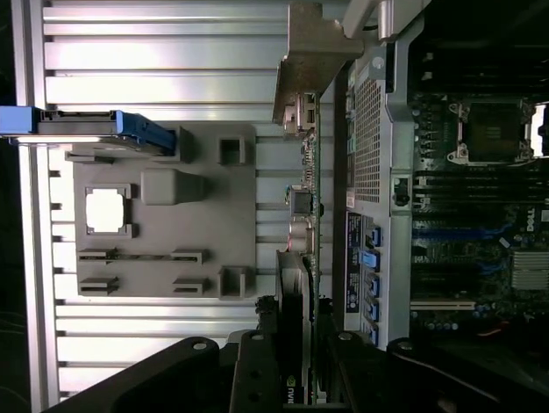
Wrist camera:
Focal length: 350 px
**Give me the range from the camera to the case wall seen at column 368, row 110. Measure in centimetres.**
30.4 centimetres

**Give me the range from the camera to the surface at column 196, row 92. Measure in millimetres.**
411 millimetres

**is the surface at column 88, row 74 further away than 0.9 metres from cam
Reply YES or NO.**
NO

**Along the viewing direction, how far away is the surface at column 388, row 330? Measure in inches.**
9.9 inches

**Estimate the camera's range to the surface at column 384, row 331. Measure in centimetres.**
25.7 centimetres

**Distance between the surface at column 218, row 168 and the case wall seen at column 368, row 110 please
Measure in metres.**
0.187 metres

